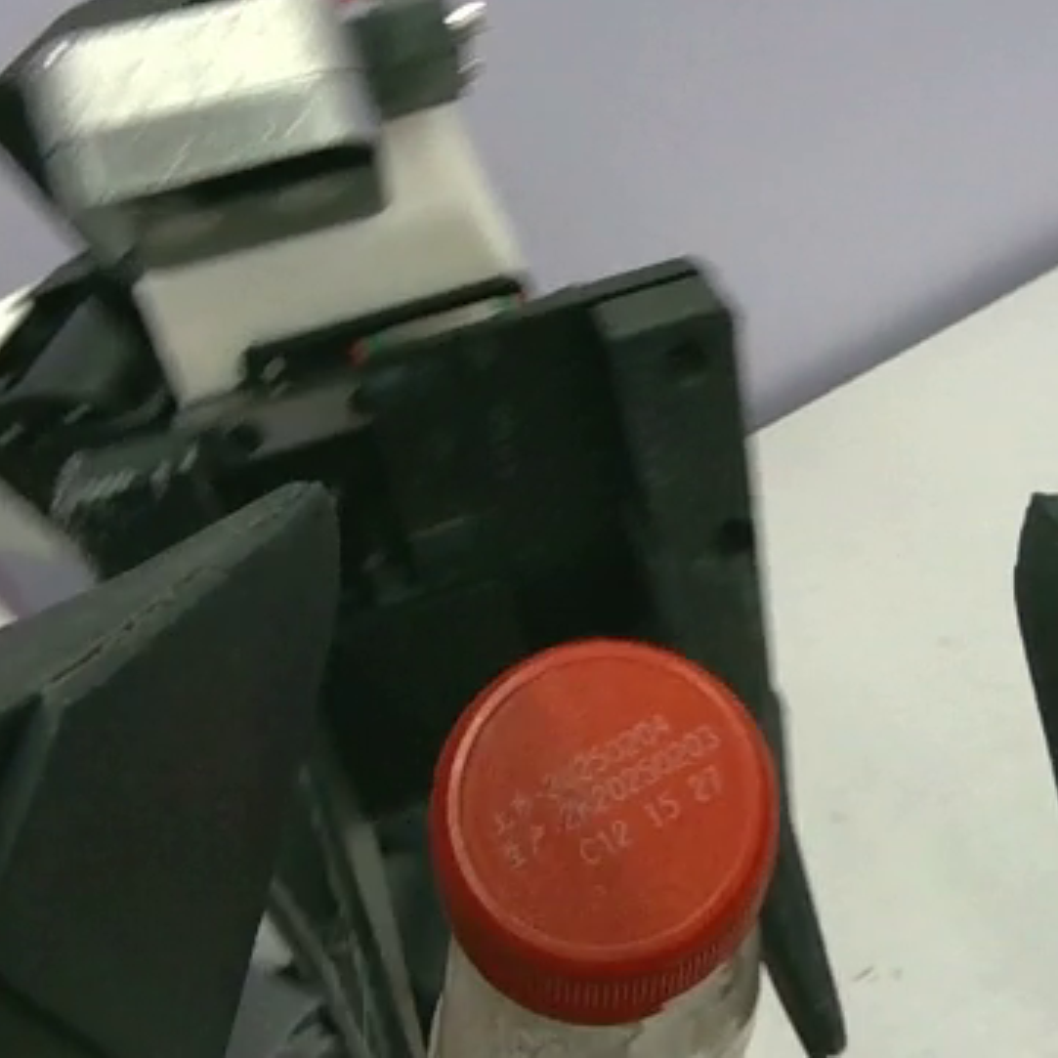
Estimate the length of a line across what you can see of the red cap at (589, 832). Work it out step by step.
Real span ≈ 3.8 cm
Edge pixels: (432, 832), (778, 832)
Apparent span = 778 - 432 = 346 px
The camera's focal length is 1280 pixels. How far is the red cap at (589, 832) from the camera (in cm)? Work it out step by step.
Depth = focal length · real span / apparent span = 1280 · 3.8 / 346 = 14.1 cm
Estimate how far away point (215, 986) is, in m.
0.113
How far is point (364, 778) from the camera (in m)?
0.239
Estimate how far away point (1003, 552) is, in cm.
76.4
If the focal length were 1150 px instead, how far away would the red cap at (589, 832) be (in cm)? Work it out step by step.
Depth = focal length · real span / apparent span = 1150 · 3.8 / 346 = 12.6 cm
